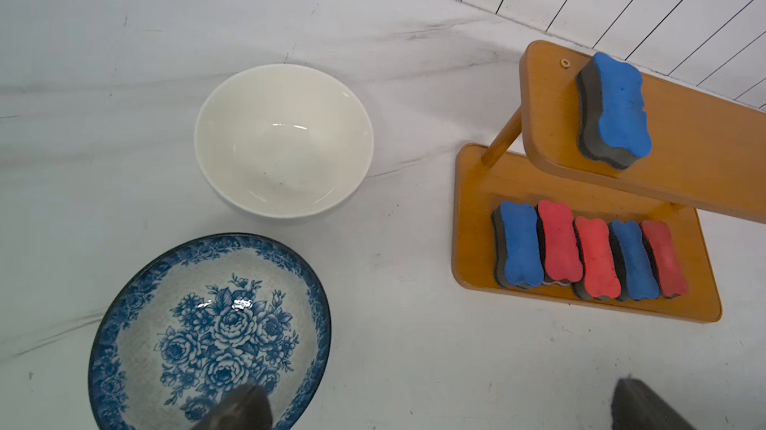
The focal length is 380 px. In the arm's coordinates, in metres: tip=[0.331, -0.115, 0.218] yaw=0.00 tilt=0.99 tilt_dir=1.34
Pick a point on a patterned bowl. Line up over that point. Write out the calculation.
Patterned bowl: at (220, 319)
Going straight down, the gripper lands at: (332, 396)
Gap right in the picture ≈ -0.080 m
Gap up in the picture ≈ 0.043 m
Picture right, in the arm's axes = (cos(yaw), sin(yaw)) = (cos(0.00), sin(0.00)) = (1.000, 0.000)
Picture up, in the arm's axes = (-sin(yaw), cos(yaw)) = (0.000, 1.000)
Move = gap right × picture right + gap up × picture up = -0.080 × (1.000, 0.000) + 0.043 × (0.000, 1.000) = (-0.080, 0.043) m
Target = tip + move = (0.331, -0.115) + (-0.080, 0.043) = (0.251, -0.072) m
Distance to move = √((-0.080)² + 0.043²) = 0.091 m
Lined up before moving (within 0.02 m)? 0.091 ≥ 0.02, so no
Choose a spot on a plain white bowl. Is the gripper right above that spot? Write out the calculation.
Plain white bowl: at (284, 128)
Going straight down, the gripper lands at: (332, 396)
Gap right in the picture ≈ -0.064 m
Gap up in the picture ≈ 0.188 m
Picture right, in the arm's axes = (cos(yaw), sin(yaw)) = (cos(0.00), sin(0.00)) = (1.000, 0.000)
Picture up, in the arm's axes = (-sin(yaw), cos(yaw)) = (0.000, 1.000)
Move = gap right × picture right + gap up × picture up = -0.064 × (1.000, 0.000) + 0.188 × (0.000, 1.000) = (-0.064, 0.188) m
Target = tip + move = (0.331, -0.115) + (-0.064, 0.188) = (0.267, 0.073) m
Distance to move = √((-0.064)² + 0.188²) = 0.199 m
Lined up (within 0.02 m)? 0.199 ≥ 0.02, so no
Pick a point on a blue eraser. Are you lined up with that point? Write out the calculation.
Blue eraser: at (627, 237)
Going straight down, the gripper lands at: (332, 396)
Gap right in the picture ≈ 0.256 m
Gap up in the picture ≈ 0.126 m
Picture right, in the arm's axes = (cos(yaw), sin(yaw)) = (cos(0.00), sin(0.00)) = (1.000, 0.000)
Picture up, in the arm's axes = (-sin(yaw), cos(yaw)) = (0.000, 1.000)
Move = gap right × picture right + gap up × picture up = 0.256 × (1.000, 0.000) + 0.126 × (0.000, 1.000) = (0.256, 0.126) m
Target = tip + move = (0.331, -0.115) + (0.256, 0.126) = (0.587, 0.011) m
Distance to move = √(0.256² + 0.126²) = 0.285 m
Lined up (within 0.02 m)? 0.285 ≥ 0.02, so no
